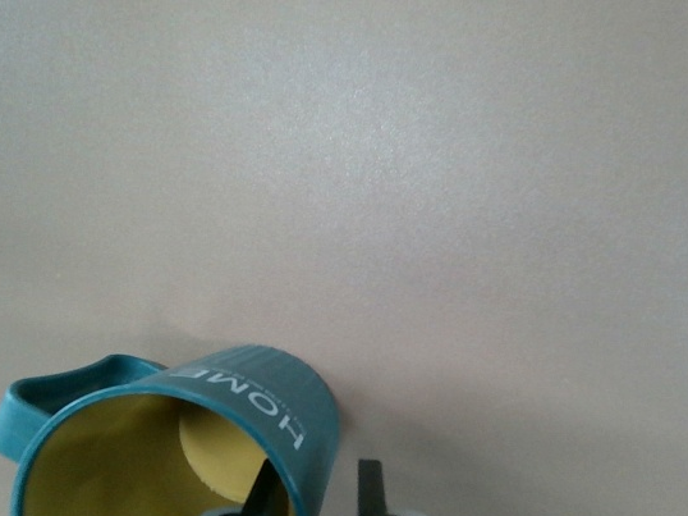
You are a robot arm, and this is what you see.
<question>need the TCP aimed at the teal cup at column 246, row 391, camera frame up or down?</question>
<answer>Up</answer>
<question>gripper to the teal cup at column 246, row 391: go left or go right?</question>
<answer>Left</answer>
